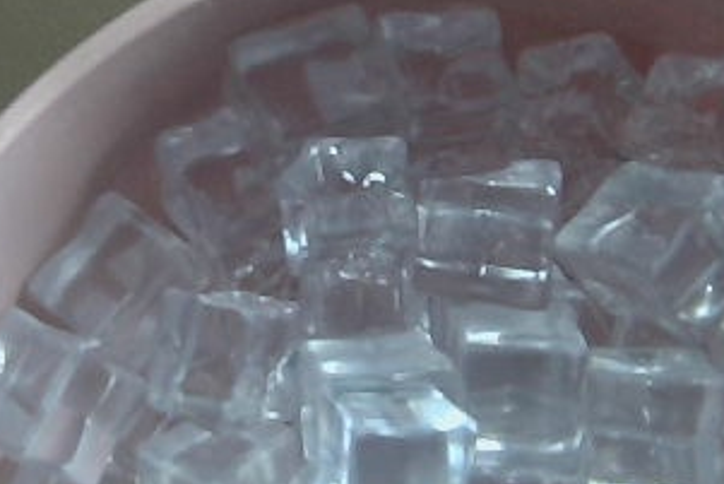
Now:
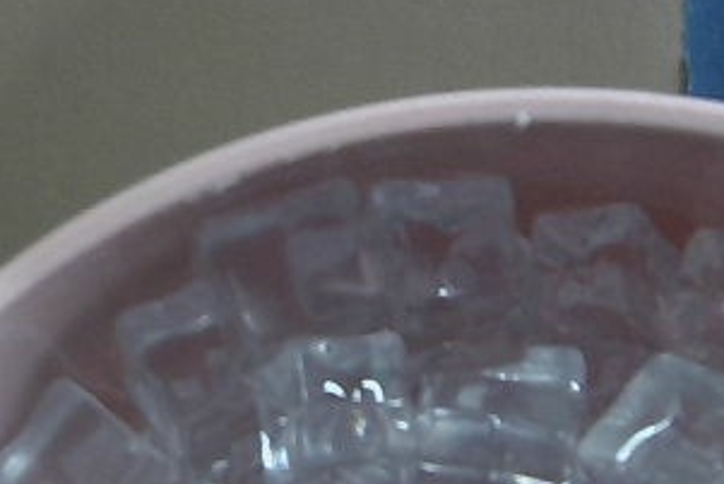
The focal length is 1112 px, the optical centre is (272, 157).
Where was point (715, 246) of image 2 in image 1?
[674, 69]
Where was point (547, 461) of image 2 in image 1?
[528, 253]
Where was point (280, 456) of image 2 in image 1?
[300, 239]
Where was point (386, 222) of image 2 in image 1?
[391, 51]
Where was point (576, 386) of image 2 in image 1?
[552, 191]
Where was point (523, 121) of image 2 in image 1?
out of view
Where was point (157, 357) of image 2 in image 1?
[193, 175]
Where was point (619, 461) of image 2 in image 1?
[590, 244]
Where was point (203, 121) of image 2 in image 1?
out of view
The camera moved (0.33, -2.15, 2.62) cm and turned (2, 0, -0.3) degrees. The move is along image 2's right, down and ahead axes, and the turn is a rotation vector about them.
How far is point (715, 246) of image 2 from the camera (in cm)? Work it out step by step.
In image 1: (674, 69)
Lens distortion: small
Without the rotation = (674, 69) rotated by (-2, 0, 0.3) degrees = (674, 110)
Shift in y = 110 - 246 = -136 px
Pixels from centre = 110 - 157 = -47 px
Depth = (focal length * move down - pixels from centre * move ahead) / shift = (1112 * (-2.15) - (-47) * 2.62) / (-136) = (-2390.8 - (-123.14)) / (-136) = -2267.66 / (-136) = 16.7 cm
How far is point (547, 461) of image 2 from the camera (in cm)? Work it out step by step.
In image 1: (528, 253)
Lens distortion: small
Without the rotation = (528, 253) rotated by (-2, 0, 0.3) degrees = (528, 294)
Shift in y = 294 - 461 = -167 px
Pixels from centre = 294 - 157 = 137 px
Depth = (focal length * move down - pixels from centre * move ahead) / shift = (1112 * (-2.15) - 137 * 2.62) / (-167) = (-2390.8 - 358.94) / (-167) = -2749.74 / (-167) = 16.5 cm
